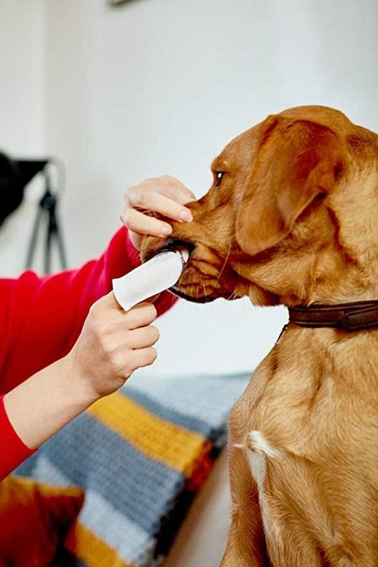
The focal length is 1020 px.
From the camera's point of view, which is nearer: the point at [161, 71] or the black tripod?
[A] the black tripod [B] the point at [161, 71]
B
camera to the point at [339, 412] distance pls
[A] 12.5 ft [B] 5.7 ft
B
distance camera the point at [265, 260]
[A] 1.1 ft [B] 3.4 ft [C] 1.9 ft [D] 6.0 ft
D
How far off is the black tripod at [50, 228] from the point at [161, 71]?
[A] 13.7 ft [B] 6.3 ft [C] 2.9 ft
C
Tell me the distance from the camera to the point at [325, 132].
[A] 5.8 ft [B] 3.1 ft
A
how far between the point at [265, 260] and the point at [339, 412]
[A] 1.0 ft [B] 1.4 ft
A
